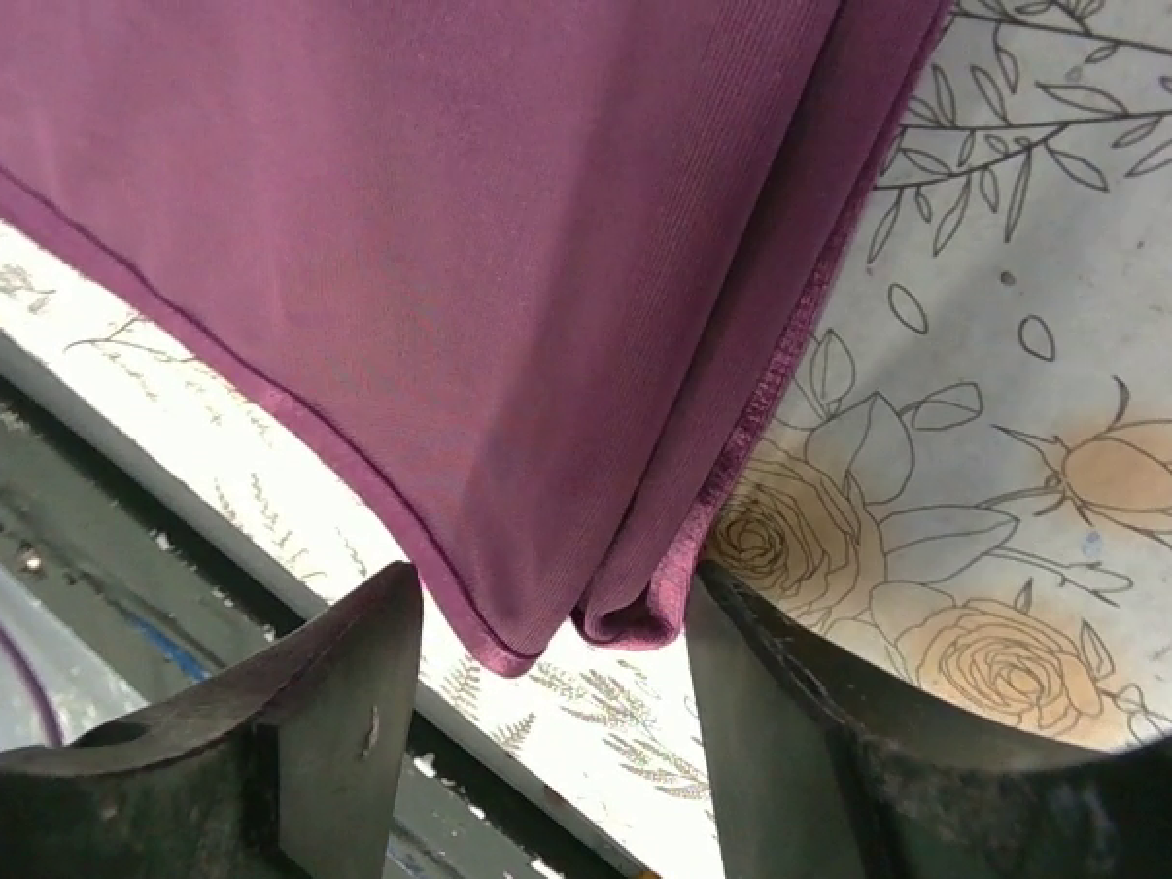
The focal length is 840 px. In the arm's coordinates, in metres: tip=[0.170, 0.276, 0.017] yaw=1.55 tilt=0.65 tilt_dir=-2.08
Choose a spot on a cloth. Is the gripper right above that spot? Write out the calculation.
Cloth: pixel (484, 228)
Going straight down, the gripper lands at: (556, 576)
Gap right in the image ≈ -0.019 m
Gap up in the image ≈ 0.057 m
Image right, in the arm's axes = (cos(yaw), sin(yaw)) = (cos(1.55), sin(1.55)) = (0.021, 1.000)
Image up, in the arm's axes = (-sin(yaw), cos(yaw)) = (-1.000, 0.021)
Move = gap right × image right + gap up × image up = -0.019 × (0.021, 1.000) + 0.057 × (-1.000, 0.021) = (-0.057, -0.018) m
Goal = tip + move = (0.170, 0.276) + (-0.057, -0.018) = (0.113, 0.258) m
Distance to move = √((-0.057)² + (-0.018)²) = 0.060 m
Lined up (within 0.02 m)? 0.060 ≥ 0.02, so no
